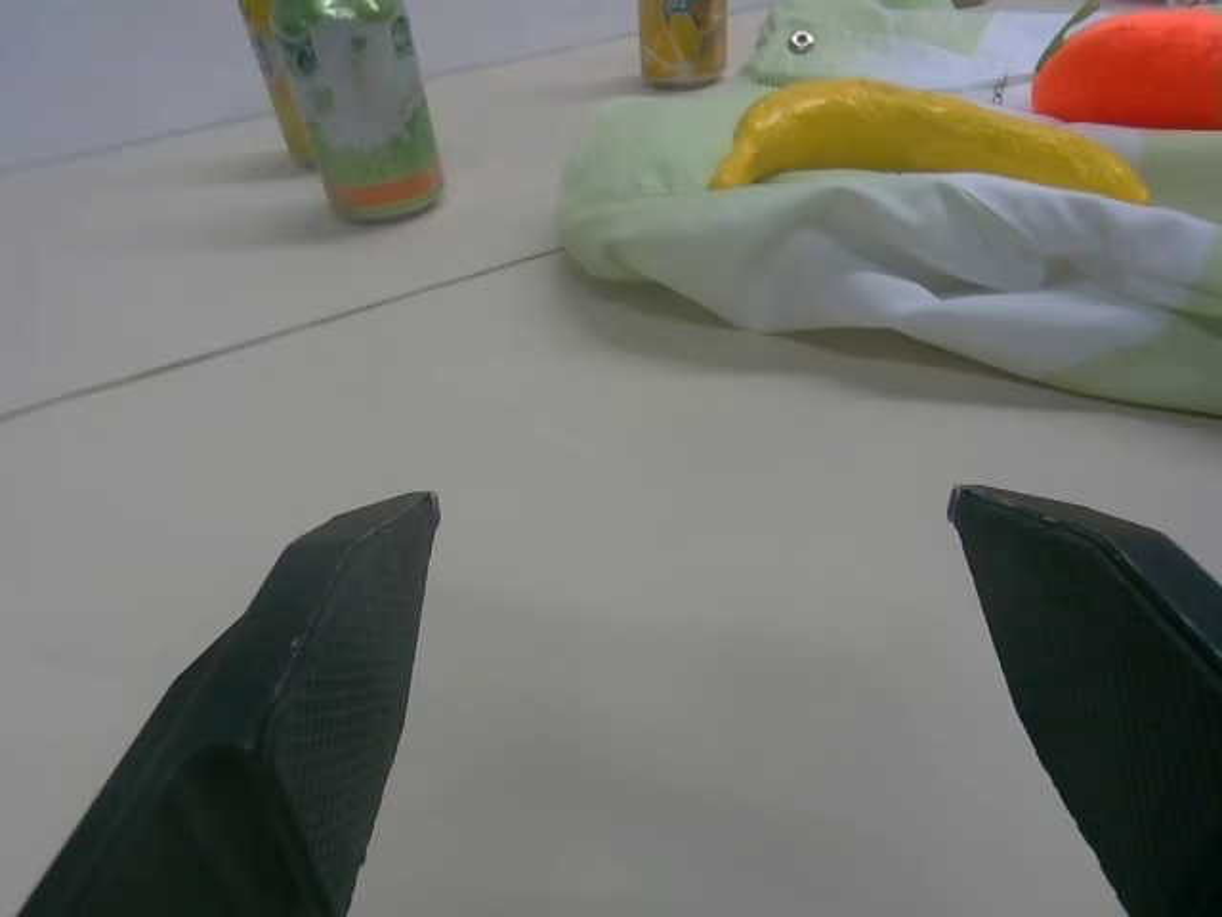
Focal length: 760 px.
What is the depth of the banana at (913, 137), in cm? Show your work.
Real size ≈ 12.8 cm
Edge pixels: (736, 131), (1104, 145)
Size in pixels = sqrt((1104 - 736)^2 + (145 - 131)^2) = 368 px
Depth = focal length * real size / size in pixels = 760 * 12.8 / 368 = 26.4 cm
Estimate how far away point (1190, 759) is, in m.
0.060
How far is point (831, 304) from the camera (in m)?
0.238
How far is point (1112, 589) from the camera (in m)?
0.069
